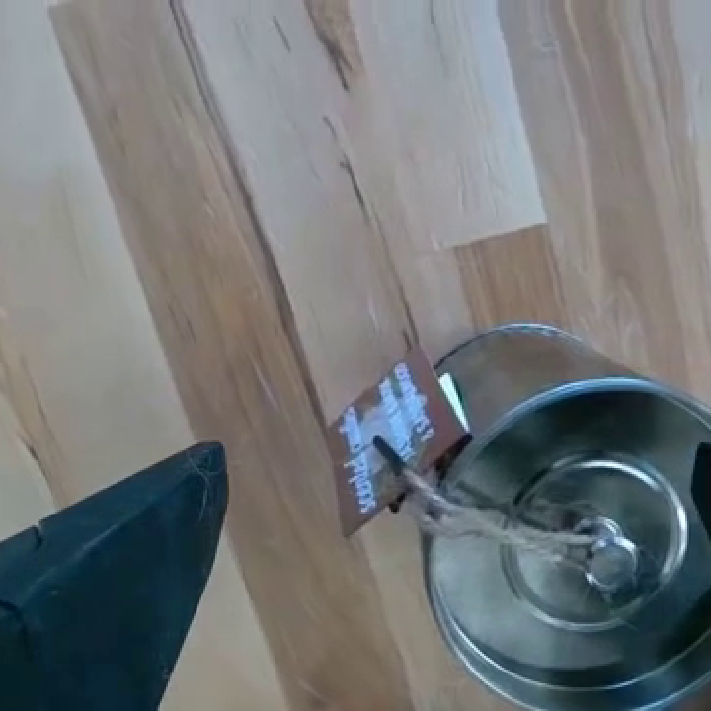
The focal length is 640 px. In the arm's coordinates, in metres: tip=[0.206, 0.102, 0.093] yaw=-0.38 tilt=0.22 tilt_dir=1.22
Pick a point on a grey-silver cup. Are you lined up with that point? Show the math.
Grey-silver cup: pixel (605, 638)
Going straight down, the gripper lands at: (467, 438)
Error right in the image: about 0.031 m
Error up in the image: about -0.045 m
Image right, in the arm's axes = (cos(yaw), sin(yaw)) = (cos(-0.38), sin(-0.38)) = (0.929, -0.371)
Image up, in the arm's axes = (-sin(yaw), cos(yaw)) = (0.371, 0.929)
Move = error right * image right + error up * image up = 0.031 * (0.929, -0.371) + (-0.045) * (0.371, 0.929) = (0.012, -0.053) m
Target = tip + move = (0.206, 0.102) + (0.012, -0.053) = (0.218, 0.049) m
Length of the move = sqrt(0.012^2 + (-0.053)^2) = 0.054 m
Lined up (within 0.02 m)? 0.054 >= 0.02, so no
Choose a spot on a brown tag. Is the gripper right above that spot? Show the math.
Brown tag: pixel (403, 413)
Going straight down, the gripper lands at: (467, 438)
Error right in the image: about -0.013 m
Error up in the image: about 0.000 m
Image right, in the arm's axes = (cos(yaw), sin(yaw)) = (cos(-0.38), sin(-0.38)) = (0.929, -0.371)
Image up, in the arm's axes = (-sin(yaw), cos(yaw)) = (0.371, 0.929)
Move = error right * image right + error up * image up = -0.013 * (0.929, -0.371) + 0.000 * (0.371, 0.929) = (-0.012, 0.005) m
Target = tip + move = (0.206, 0.102) + (-0.012, 0.005) = (0.194, 0.107) m
Length of the move = sqrt((-0.012)^2 + 0.005^2) = 0.013 m
Lined up (within 0.02 m)? 0.013 < 0.02, so yes
